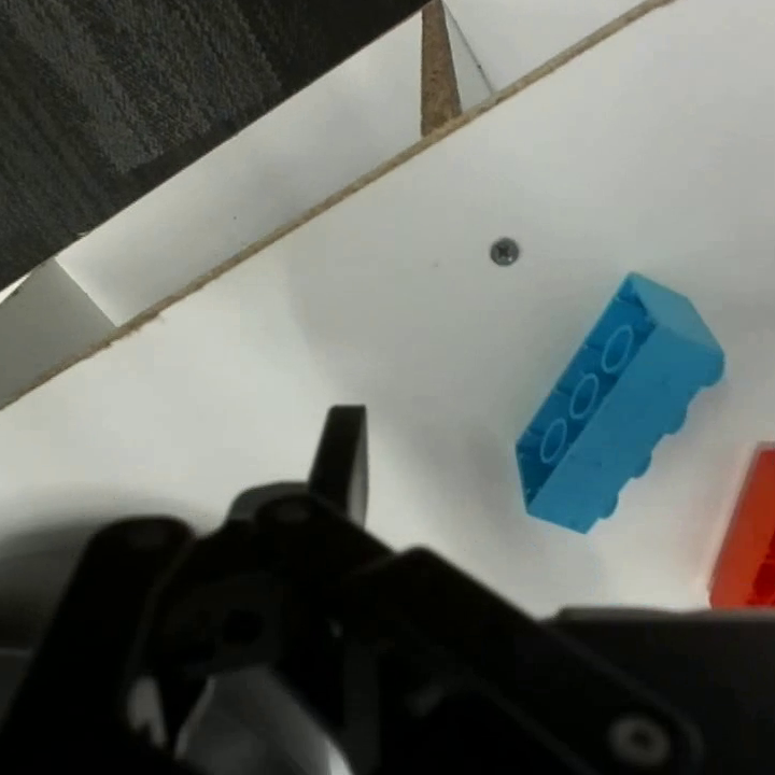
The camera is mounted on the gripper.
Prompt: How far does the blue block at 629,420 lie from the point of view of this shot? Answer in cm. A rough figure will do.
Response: It's roughly 20 cm from the lens.

